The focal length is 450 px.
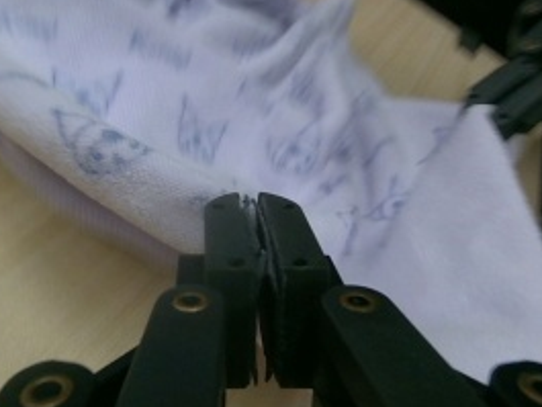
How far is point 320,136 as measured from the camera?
0.23 meters

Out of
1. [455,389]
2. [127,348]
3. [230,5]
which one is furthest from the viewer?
[230,5]

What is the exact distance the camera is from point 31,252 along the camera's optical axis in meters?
0.14

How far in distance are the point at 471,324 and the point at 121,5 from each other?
205 millimetres

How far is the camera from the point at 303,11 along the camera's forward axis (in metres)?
0.28

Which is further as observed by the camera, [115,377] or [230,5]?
[230,5]

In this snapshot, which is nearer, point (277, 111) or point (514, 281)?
point (514, 281)

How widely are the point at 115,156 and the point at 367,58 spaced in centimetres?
23.6

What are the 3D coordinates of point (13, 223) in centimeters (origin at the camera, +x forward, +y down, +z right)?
(13.9, 0.7, -8.7)

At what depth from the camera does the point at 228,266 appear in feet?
0.26

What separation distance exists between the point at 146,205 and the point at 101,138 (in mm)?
26

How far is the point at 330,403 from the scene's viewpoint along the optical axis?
2.95 inches

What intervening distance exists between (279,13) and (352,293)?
235mm

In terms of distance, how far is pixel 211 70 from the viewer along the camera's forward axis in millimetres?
223

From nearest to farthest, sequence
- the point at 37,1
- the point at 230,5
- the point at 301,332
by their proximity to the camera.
the point at 301,332, the point at 37,1, the point at 230,5

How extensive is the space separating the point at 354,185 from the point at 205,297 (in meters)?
0.15

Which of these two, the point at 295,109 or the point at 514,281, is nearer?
the point at 514,281

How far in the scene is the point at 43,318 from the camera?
12.8 centimetres

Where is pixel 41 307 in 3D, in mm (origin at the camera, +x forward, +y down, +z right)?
(129, 33, -71)

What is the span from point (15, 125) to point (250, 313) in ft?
0.31

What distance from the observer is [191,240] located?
0.12 meters

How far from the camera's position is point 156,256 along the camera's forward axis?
0.16 m

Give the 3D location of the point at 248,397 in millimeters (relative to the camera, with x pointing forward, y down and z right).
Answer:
(153, 67, -8)
